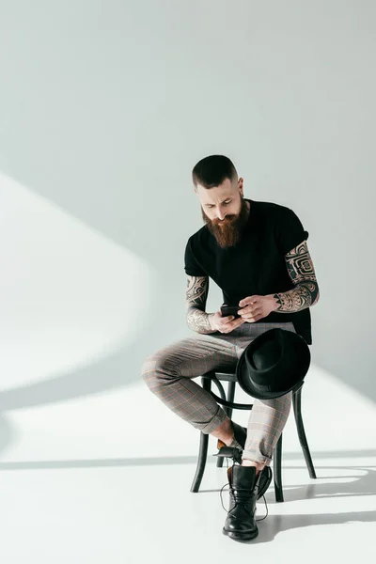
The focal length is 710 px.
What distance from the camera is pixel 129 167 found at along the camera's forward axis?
4250 millimetres

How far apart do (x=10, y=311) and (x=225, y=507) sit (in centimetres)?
214

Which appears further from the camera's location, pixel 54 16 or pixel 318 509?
pixel 54 16

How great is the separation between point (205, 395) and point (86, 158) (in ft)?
6.87

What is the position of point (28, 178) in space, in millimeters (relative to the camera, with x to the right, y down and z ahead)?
(-968, -631, 4293)

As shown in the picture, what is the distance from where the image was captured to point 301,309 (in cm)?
273

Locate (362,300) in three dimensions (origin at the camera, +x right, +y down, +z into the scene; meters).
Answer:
(1.02, 0.11, 4.12)

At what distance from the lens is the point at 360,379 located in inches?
162

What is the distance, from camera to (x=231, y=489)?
2.42 m

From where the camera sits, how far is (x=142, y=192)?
13.9ft

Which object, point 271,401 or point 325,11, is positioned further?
point 325,11

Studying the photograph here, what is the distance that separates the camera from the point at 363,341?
413cm

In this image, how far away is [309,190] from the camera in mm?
4156

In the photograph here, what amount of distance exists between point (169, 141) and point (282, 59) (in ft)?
2.69

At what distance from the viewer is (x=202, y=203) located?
277 cm

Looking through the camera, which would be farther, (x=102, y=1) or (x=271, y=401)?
(x=102, y=1)

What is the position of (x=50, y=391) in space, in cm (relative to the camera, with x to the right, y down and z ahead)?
(-82, 65, 418)

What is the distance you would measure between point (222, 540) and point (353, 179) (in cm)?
247

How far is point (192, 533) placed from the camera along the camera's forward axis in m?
2.40

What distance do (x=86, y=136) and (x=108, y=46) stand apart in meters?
0.56

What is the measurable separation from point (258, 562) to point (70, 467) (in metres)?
1.25
